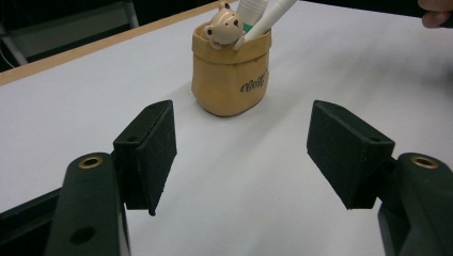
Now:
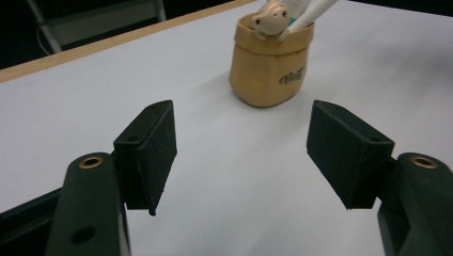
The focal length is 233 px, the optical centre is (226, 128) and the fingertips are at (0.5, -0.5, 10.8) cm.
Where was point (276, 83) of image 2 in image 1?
[237, 92]
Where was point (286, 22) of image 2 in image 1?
[240, 31]
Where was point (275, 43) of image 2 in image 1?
[230, 52]
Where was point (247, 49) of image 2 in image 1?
[204, 59]
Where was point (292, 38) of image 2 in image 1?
[248, 47]
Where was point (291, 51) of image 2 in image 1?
[249, 59]
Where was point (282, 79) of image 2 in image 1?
[243, 87]
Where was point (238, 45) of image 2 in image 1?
[196, 55]
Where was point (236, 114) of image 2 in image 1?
[203, 124]
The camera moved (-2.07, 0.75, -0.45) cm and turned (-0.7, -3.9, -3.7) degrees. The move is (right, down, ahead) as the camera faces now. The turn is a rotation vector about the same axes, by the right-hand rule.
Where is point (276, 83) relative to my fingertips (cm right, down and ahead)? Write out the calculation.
Match in image 1: (237, 92)
Lens distortion: small
Without the rotation = (237, 92) rotated by (0.7, 3.9, 3.7) degrees = (255, 90)
Parallax in x = 255 − 276 = -21 px
Pixels from centre = 255 − 226 = 29 px
Depth = (focal length × move right − pixels from centre × move ahead) / parallax = (233 × (-2.07) − 29 × (-0.45)) / (-21) = (-482.31 − (-13.05)) / (-21) = -469.26 / (-21) = 22.3 cm
Right of the camera = (x − centre x) × depth / focal length = (276 − 226) × 22.3 / 233 = 4.8 cm
Down from the camera = (y − centre y) × depth / focal length = (83 − 128) × 22.3 / 233 = -4.3 cm
Offset = (right, down, depth) − fingertips = (4.8, -4.3, 22.3) − (0.5, -0.5, 10.8) = (4.3, -3.8, 11.5) cm
Between the fingers? no
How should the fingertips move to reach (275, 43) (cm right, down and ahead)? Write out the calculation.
Match in image 1: (230, 52)
Lens distortion: small
Without the rotation = (230, 52) rotated by (0.7, 3.9, 3.7) degrees = (251, 49)
Parallax in x = 251 − 275 = -24 px
Pixels from centre = 251 − 226 = 25 px
Depth = (focal length × move right − pixels from centre × move ahead) / parallax = (233 × (-2.07) − 25 × (-0.45)) / (-24) = (-482.31 − (-11.25)) / (-24) = -471.06 / (-24) = 19.6 cm
Right of the camera = (x − centre x) × depth / focal length = (275 − 226) × 19.6 / 233 = 4.1 cm
Down from the camera = (y − centre y) × depth / focal length = (43 − 128) × 19.6 / 233 = -7.2 cm
Offset = (right, down, depth) − fingertips = (4.1, -7.2, 19.6) − (0.5, -0.5, 10.8) = (3.6, -6.7, 8.8) cm
Between the fingers? no
